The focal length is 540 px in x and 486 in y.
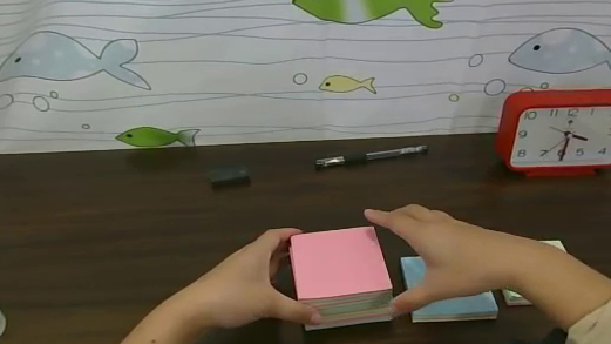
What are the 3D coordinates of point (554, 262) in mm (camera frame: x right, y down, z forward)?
(164, 66, 346)

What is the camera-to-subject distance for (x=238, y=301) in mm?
396

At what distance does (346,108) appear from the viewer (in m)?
0.693

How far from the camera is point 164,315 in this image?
37.6 cm

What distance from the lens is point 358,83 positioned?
663mm

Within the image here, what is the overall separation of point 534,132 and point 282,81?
304 millimetres

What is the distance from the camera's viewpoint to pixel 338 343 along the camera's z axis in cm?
45.9

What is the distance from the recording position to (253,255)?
0.426m

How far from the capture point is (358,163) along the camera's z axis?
68.2cm

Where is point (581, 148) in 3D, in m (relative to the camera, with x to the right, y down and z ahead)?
(0.334, -0.032, 0.637)

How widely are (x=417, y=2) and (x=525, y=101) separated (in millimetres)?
171

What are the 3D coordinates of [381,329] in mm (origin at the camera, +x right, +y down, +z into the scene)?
(67, 153, 471)

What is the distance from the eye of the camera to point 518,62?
0.657 meters

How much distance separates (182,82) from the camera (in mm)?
647
